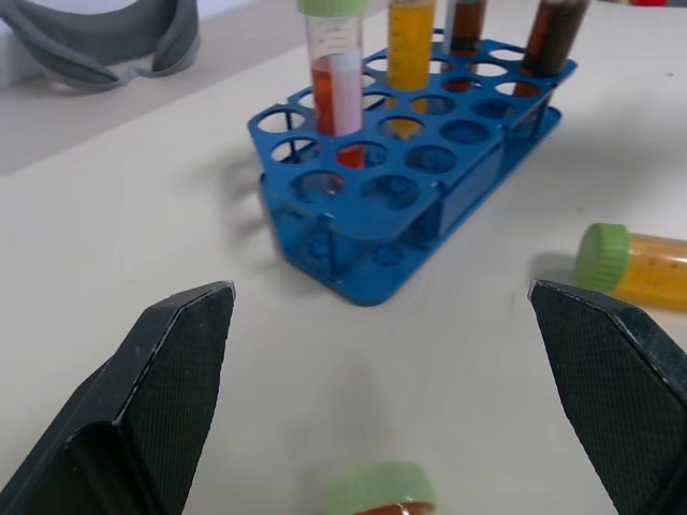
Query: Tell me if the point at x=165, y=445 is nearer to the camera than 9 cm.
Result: Yes
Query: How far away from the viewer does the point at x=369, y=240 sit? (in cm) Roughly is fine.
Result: 18 cm
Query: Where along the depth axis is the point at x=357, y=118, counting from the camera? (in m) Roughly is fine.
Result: 0.24 m
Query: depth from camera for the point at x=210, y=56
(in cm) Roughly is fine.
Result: 48 cm
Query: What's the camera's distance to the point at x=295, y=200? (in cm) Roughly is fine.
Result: 21 cm
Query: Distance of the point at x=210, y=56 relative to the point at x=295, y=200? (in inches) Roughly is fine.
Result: 14 in
